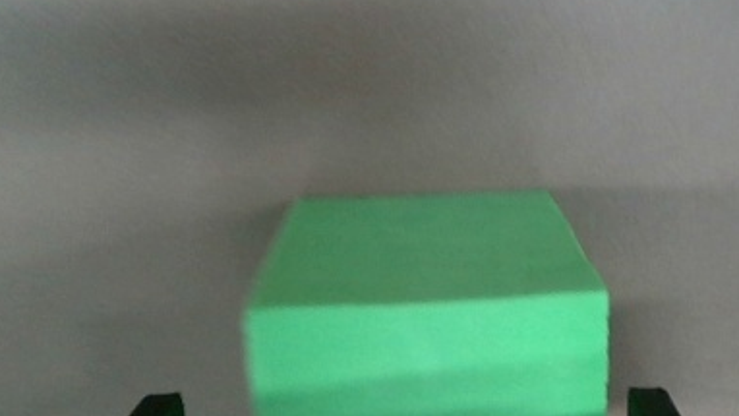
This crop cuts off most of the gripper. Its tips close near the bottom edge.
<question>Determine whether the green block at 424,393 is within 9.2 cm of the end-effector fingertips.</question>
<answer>yes</answer>
